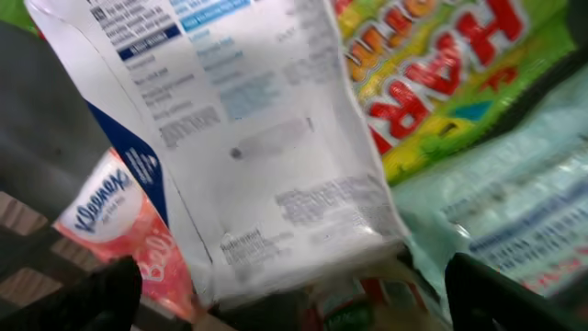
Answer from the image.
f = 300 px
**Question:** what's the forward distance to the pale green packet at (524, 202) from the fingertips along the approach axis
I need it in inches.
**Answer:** 0.8 inches

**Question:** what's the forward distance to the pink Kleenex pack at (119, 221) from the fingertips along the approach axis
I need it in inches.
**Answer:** 1.0 inches

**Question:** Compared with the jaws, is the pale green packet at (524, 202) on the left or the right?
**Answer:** Right

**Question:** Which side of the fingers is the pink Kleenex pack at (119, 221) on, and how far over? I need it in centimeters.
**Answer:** 6.9 centimeters left

